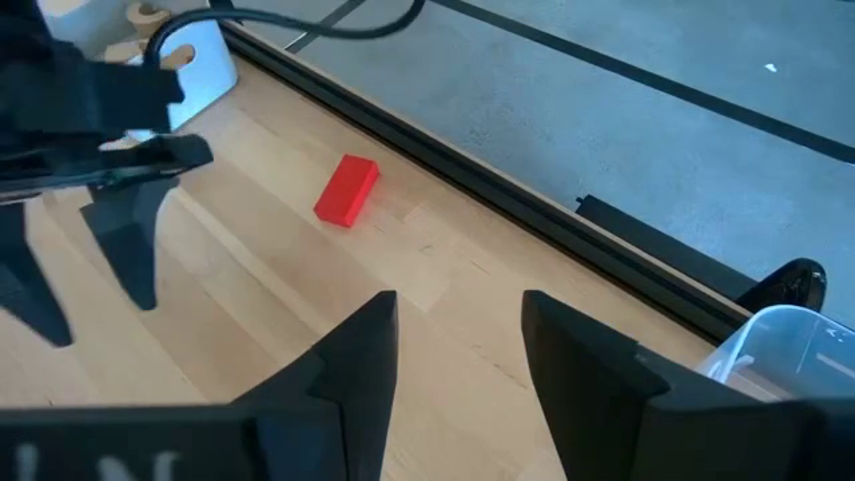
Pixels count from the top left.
> How wide should I open the fingers to get around the red block? Report lengths in inches. Just the number.
1.4
> Estimate the actual length of the red block. Report lengths in inches. Just the number.
2.5
